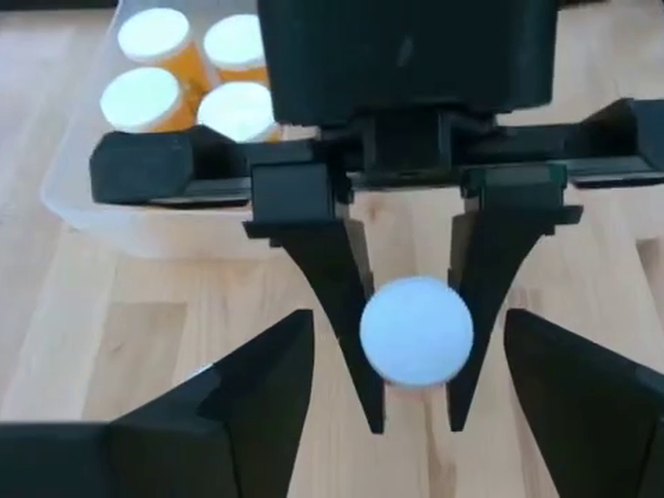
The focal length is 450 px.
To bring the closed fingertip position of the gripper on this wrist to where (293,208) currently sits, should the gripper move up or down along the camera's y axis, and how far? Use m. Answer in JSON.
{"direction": "up", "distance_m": 0.031}

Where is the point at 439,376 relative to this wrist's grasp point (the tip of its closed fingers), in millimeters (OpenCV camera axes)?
(2, 5, -20)

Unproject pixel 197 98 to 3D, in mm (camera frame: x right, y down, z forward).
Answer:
(-82, -92, 282)

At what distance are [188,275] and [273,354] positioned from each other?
0.214 m

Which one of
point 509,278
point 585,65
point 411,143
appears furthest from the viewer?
point 585,65

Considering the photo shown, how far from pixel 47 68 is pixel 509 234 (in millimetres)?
406

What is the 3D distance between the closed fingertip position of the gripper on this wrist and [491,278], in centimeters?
3.0

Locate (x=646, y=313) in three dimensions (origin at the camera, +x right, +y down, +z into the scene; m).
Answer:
(0.178, 0.036, 0.236)

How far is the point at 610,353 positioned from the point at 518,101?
49mm

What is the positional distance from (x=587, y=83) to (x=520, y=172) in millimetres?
271

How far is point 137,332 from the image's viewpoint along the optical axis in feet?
0.881

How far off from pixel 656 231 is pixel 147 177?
0.928 feet

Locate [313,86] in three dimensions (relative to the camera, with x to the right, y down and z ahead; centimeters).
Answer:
(-0.3, -3.0, 8.4)

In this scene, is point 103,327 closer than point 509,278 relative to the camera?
No

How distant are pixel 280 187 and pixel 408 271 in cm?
16.2

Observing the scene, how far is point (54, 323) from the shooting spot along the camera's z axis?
10.92 inches

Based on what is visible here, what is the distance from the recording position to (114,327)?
272 mm

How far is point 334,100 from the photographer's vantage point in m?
0.085

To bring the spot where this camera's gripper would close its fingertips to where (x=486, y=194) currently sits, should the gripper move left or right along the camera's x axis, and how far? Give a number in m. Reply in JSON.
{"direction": "right", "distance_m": 0.019}

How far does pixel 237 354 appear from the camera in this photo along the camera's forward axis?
83 millimetres

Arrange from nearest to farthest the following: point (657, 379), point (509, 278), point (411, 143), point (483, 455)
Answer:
1. point (657, 379)
2. point (411, 143)
3. point (509, 278)
4. point (483, 455)

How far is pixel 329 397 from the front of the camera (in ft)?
0.784

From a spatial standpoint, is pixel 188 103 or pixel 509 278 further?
pixel 188 103

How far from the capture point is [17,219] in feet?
1.033

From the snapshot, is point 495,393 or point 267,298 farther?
point 267,298

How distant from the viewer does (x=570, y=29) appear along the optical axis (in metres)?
0.341

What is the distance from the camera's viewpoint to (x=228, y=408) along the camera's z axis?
0.207 ft
